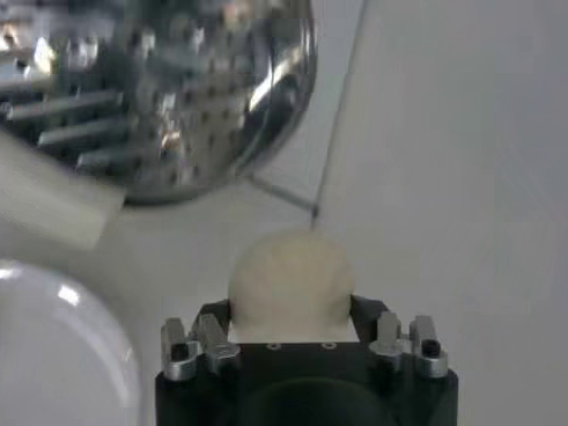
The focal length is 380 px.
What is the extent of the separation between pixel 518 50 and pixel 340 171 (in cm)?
56.7

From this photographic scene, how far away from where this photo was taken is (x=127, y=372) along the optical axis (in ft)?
1.354

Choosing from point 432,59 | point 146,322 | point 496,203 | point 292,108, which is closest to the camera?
point 292,108

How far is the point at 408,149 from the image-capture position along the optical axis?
64.6 cm

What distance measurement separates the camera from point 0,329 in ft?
1.215

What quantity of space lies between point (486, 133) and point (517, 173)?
125 millimetres

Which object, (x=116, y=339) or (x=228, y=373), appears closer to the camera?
(x=228, y=373)

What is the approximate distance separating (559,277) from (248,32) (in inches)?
32.39

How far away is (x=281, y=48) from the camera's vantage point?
1.221 ft

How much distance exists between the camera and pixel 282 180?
1.897 feet

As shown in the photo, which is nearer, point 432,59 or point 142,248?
point 142,248

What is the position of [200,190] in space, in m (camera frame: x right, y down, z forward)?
(-0.064, -0.017, 0.293)

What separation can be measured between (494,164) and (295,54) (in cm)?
58.5

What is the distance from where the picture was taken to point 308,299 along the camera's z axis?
0.737 feet

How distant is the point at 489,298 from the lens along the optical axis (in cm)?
72.3

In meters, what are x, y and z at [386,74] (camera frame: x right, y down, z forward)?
(0.171, -0.229, 0.640)

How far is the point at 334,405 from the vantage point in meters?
0.126

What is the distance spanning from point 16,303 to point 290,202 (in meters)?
0.365

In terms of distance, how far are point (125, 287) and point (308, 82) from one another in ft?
1.013

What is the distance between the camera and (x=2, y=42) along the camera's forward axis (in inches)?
10.96

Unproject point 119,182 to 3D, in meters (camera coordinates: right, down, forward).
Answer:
(-0.140, -0.026, 0.320)

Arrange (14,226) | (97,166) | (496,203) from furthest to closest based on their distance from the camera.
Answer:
1. (496,203)
2. (14,226)
3. (97,166)

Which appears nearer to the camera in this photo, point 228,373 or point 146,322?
point 228,373
